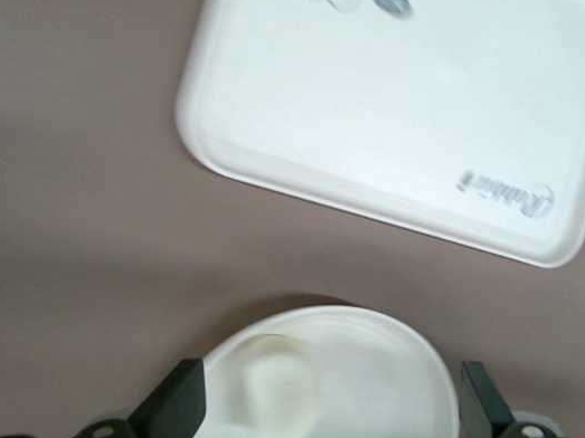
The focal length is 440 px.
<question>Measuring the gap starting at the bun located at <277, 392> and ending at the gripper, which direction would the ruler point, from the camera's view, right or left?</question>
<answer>Right</answer>
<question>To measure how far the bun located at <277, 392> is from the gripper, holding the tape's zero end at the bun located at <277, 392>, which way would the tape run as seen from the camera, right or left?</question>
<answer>Right</answer>
